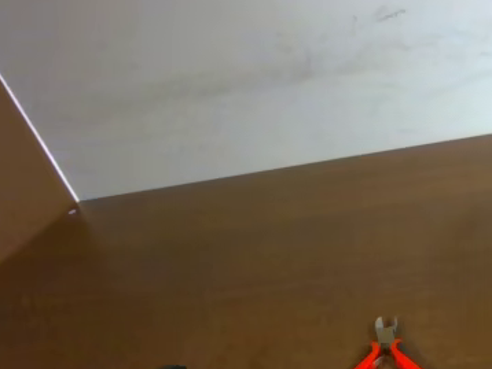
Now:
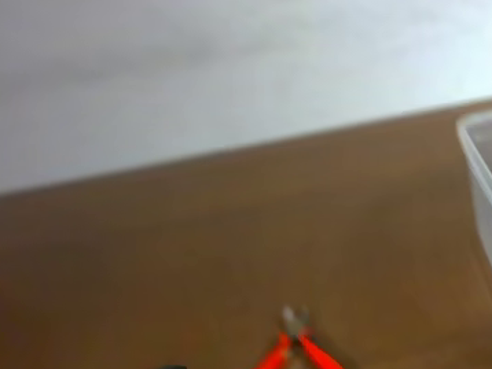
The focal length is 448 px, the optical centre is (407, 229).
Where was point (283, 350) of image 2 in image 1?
[374, 357]
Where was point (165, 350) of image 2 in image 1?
[266, 346]
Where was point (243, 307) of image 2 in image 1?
[336, 313]
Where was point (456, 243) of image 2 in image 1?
out of view
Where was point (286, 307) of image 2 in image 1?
[377, 316]
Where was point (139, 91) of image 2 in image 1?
[250, 107]
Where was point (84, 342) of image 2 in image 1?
[196, 331]
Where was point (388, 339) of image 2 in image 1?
[475, 356]
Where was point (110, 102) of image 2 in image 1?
[225, 116]
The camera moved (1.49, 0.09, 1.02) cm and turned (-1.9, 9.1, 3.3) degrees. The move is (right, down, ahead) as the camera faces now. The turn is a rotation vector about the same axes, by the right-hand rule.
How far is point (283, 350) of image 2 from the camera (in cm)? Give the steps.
In image 1: (374, 357)
Lens distortion: small
Corrected for the turn = (374, 357) rotated by (1.9, -9.1, -3.3) degrees = (309, 348)
Shift in x = 309 − 283 = 26 px
Pixels from centre = 309 − 407 = -98 px
Depth = (focal length × move right − pixels from centre × move ahead) ÷ shift = (448 × 1.49 − (-98) × 1.02) ÷ 26 = (667.52 − (-99.96)) ÷ 26 = 767.48 ÷ 26 = 29.5 cm
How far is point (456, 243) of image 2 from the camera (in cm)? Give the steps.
In image 1: out of view, so can't triangulate
Estimated depth ≈ 36.6 cm
